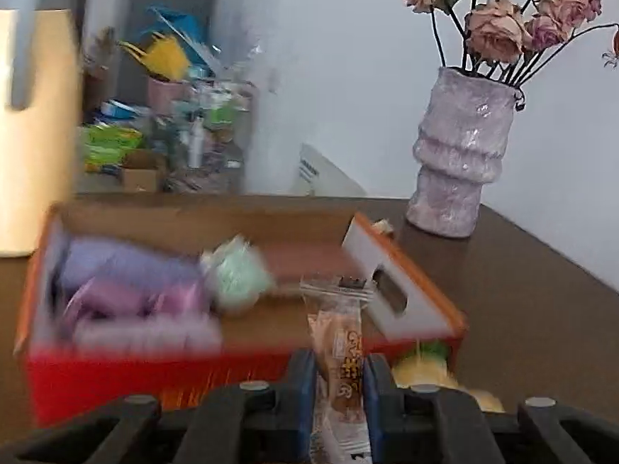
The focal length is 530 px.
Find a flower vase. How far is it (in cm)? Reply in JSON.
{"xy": [464, 128], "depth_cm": 71.5}
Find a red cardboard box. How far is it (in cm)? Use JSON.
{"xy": [70, 381], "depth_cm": 28.8}
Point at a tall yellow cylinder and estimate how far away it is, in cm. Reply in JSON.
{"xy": [19, 71], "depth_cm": 38.6}
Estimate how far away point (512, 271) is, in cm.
71.9
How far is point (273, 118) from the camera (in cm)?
198.9
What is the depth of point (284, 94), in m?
1.901
